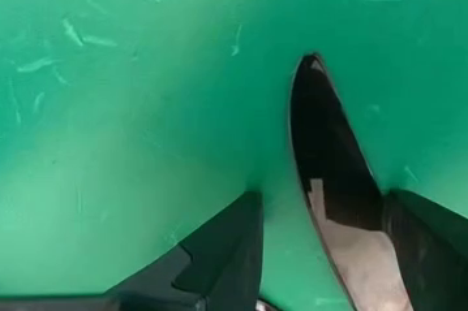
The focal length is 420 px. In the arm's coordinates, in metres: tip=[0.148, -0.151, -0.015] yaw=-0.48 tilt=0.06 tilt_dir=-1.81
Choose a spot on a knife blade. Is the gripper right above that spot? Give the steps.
Knife blade: at (338, 186)
Going straight down, the gripper lands at: (327, 211)
Error right in the image ≈ 0.002 m
Error up in the image ≈ 0.010 m
Image right, in the arm's axes = (cos(yaw), sin(yaw)) = (cos(-0.48), sin(-0.48)) = (0.887, -0.462)
Image up, in the arm's axes = (-sin(yaw), cos(yaw)) = (0.462, 0.887)
Move = error right * image right + error up * image up = 0.002 * (0.887, -0.462) + 0.010 * (0.462, 0.887) = (0.006, 0.008) m
Goal = tip + move = (0.148, -0.151) + (0.006, 0.008) = (0.154, -0.143) m
Length of the move = sqrt(0.006^2 + 0.008^2) = 0.010 m
Lined up (within 0.02 m)? 0.010 < 0.02, so yes
